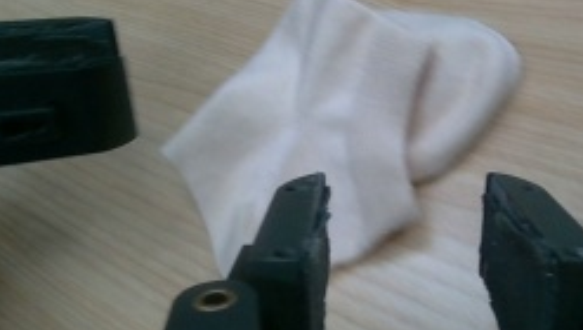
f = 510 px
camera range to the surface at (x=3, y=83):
137mm
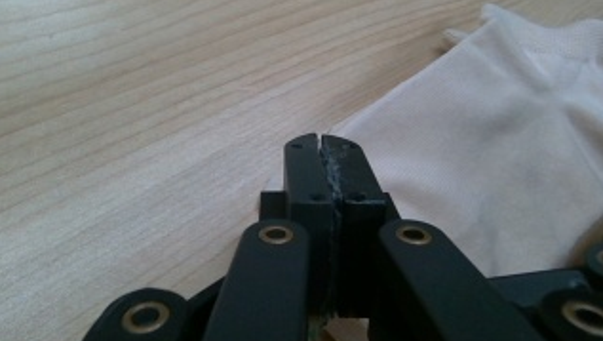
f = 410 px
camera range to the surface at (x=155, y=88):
123mm
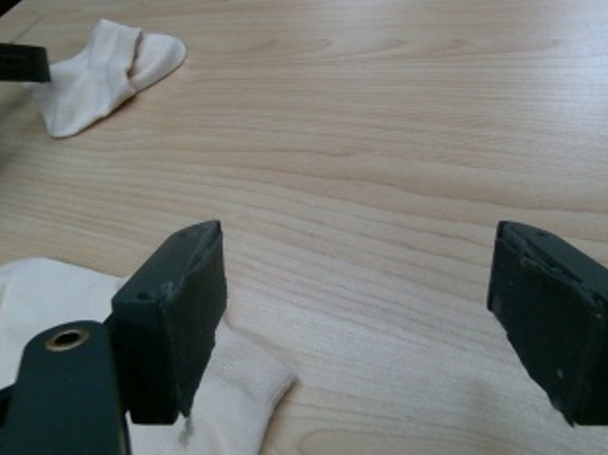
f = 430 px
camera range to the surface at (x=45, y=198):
264mm
